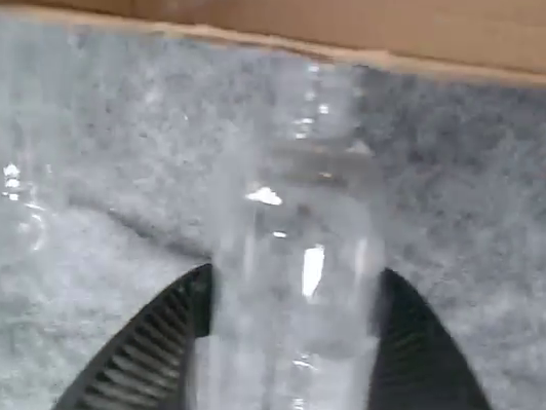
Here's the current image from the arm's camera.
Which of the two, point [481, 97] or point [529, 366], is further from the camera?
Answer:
point [529, 366]
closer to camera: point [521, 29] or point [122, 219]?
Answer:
point [521, 29]
